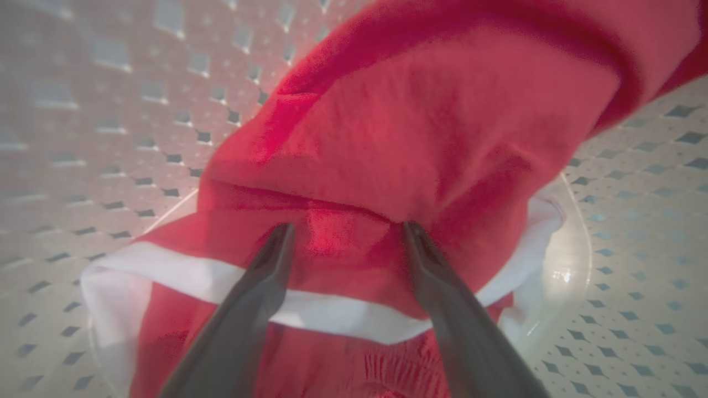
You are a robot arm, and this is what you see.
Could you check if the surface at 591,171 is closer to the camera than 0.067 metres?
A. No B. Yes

A

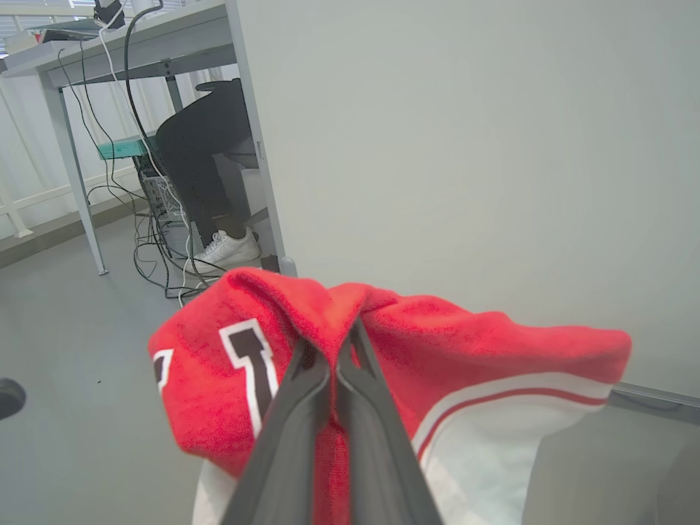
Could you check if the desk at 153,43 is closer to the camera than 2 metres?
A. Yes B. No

A

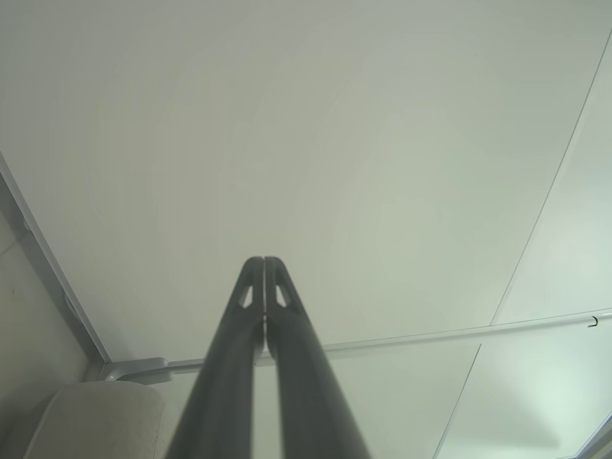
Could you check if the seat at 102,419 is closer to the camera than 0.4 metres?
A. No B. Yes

A

